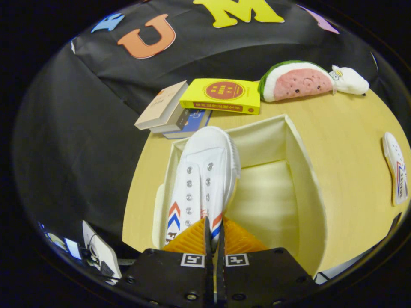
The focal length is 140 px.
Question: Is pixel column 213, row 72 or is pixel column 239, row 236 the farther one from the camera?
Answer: pixel column 213, row 72

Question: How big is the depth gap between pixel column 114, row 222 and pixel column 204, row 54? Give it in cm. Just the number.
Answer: 19.1

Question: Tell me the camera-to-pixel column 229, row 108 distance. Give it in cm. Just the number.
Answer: 39.8

